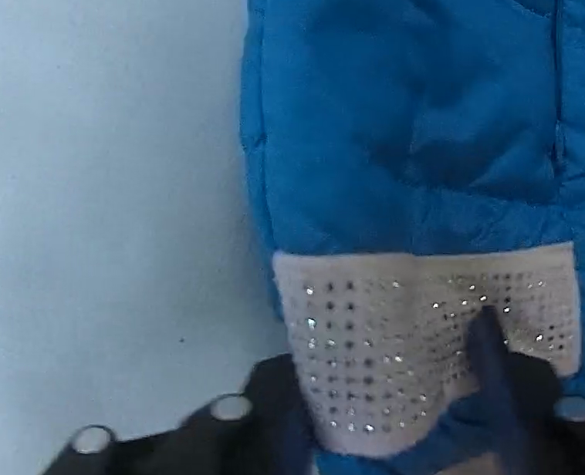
Is it more than 20 cm from the camera to the blue quilted puffer jacket seen at <556, 47>? Return a boolean.
Answer:
false
What's the range from the camera to the spot at <27, 25>?
Answer:
~10.9 cm
Depth to the pale blue sheet seen at <31, 131>, please.
Answer:
~11.0 cm
distance camera the spot at <61, 361>
Answer:
~11.1 cm
the depth at the spot at <265, 215>?
Answer:
~10.1 cm
